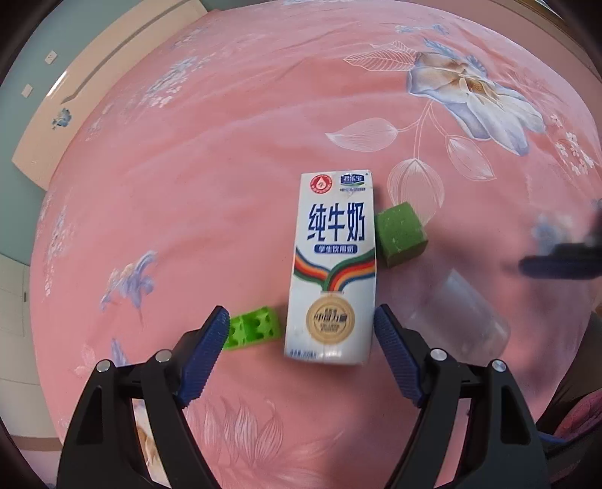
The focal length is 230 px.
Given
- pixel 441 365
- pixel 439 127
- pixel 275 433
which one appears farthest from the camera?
pixel 439 127

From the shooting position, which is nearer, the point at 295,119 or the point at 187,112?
the point at 295,119

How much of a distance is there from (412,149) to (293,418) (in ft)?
0.751

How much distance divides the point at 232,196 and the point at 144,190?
16.2 centimetres

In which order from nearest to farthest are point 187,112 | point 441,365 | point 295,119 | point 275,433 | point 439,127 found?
point 441,365 < point 275,433 < point 439,127 < point 295,119 < point 187,112

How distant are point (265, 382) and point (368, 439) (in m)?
0.086

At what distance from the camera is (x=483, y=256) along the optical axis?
0.129 m

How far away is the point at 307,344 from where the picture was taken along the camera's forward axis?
118 millimetres

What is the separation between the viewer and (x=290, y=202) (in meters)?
0.185

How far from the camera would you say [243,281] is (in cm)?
17.4

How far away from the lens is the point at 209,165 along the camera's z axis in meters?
0.226

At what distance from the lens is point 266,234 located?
18.2 cm

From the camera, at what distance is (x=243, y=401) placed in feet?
0.466

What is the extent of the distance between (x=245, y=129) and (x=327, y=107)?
9.4cm

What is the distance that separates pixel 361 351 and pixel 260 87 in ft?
1.047

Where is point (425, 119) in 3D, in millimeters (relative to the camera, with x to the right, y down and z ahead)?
(115, -124, 171)

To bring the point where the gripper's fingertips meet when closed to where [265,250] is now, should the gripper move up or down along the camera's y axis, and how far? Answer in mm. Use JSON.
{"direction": "up", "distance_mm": 34}

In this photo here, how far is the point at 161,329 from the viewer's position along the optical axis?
17.8 centimetres

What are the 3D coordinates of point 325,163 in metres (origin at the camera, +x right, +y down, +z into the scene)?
(0.019, -0.074, 0.187)

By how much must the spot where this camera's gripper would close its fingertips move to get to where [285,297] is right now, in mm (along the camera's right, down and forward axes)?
(-13, -1, 32)

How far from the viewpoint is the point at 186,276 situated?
0.615 feet

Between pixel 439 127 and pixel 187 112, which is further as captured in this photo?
pixel 187 112

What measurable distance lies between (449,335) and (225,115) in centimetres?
33.1

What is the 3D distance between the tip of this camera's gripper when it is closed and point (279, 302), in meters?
0.036

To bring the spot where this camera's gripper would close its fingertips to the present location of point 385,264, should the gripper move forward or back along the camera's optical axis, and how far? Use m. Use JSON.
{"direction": "forward", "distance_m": 0.021}

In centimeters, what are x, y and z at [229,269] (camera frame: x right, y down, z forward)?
(-6.0, 1.6, 18.0)
